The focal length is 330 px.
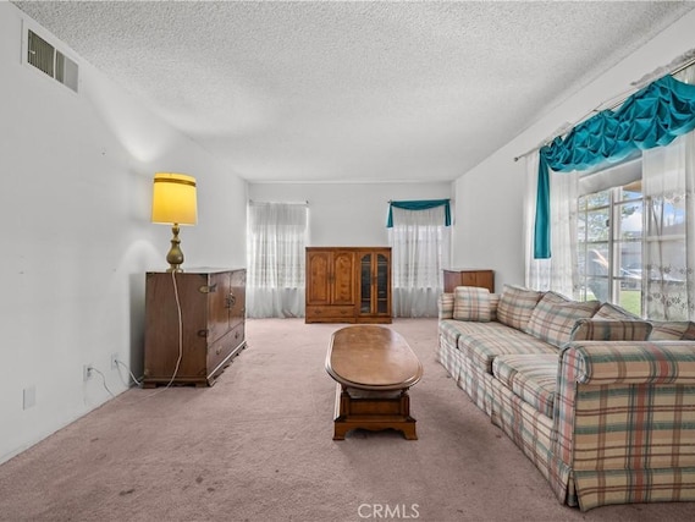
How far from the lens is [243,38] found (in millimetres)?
1992

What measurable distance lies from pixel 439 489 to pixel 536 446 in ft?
1.77

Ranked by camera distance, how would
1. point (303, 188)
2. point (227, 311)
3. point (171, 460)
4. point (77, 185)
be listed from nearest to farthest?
point (171, 460)
point (77, 185)
point (227, 311)
point (303, 188)

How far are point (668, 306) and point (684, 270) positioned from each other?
0.74 ft

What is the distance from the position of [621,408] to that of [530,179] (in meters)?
2.44

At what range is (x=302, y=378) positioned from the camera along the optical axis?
2861 mm

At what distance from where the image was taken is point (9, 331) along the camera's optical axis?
1.74m

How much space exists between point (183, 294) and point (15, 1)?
193 cm

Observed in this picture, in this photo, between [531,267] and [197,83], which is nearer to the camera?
[197,83]

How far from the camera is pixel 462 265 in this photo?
5240 mm

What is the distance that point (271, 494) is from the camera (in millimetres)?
1451

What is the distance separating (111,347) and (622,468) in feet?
10.4

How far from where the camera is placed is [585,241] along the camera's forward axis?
2727mm

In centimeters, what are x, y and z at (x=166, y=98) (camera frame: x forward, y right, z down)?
(275, -151, -136)

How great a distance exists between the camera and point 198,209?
12.6 feet

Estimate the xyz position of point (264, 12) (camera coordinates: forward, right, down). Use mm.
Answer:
(1785, -451, -1348)

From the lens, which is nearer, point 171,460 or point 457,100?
point 171,460

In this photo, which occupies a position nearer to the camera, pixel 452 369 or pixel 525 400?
pixel 525 400

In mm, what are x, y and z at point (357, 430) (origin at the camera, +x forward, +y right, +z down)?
(1982, 60, 1028)

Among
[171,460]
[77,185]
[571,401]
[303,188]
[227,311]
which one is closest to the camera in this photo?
[571,401]

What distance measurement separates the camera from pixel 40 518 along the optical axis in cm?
131

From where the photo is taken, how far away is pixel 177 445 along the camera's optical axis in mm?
1835

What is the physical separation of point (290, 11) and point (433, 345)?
11.3ft
